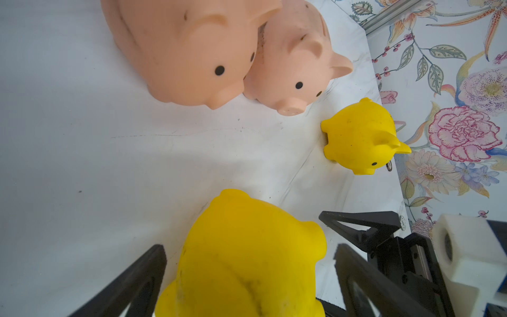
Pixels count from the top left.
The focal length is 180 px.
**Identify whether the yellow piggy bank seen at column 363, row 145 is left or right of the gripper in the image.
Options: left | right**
right

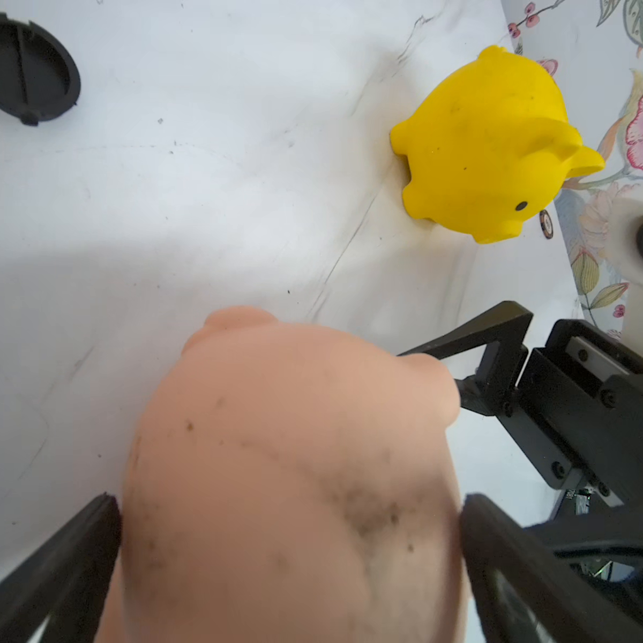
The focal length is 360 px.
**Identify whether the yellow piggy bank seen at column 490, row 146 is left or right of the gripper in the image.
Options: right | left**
right

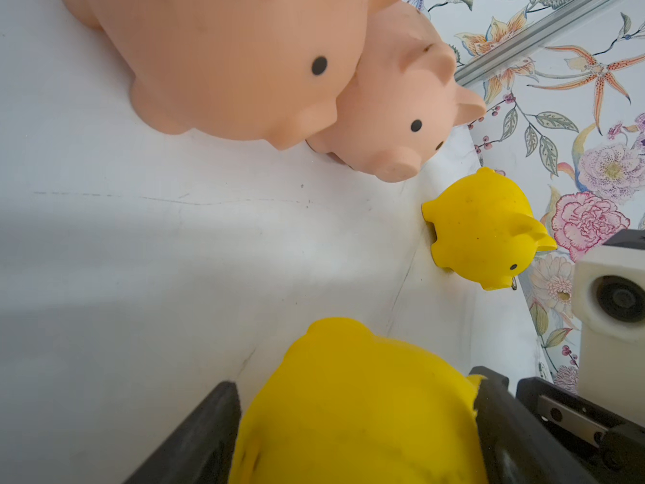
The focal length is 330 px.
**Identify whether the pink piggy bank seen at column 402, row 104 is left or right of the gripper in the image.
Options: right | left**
right

